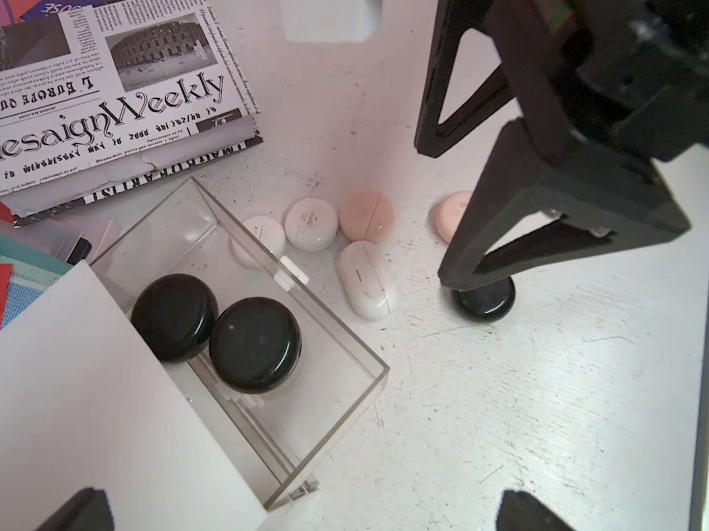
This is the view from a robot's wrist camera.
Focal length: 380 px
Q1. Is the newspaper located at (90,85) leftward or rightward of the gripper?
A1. left

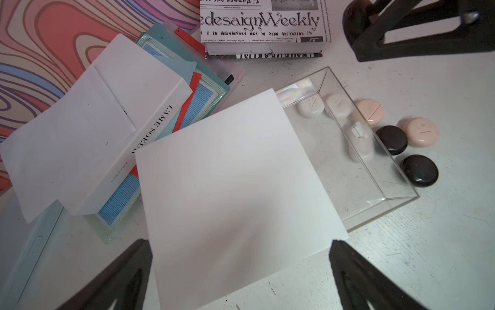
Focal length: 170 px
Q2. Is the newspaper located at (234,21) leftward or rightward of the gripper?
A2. left

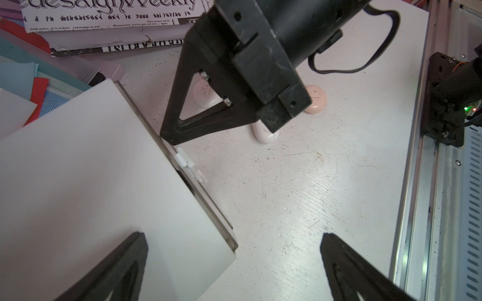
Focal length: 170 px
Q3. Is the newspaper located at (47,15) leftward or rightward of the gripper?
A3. left

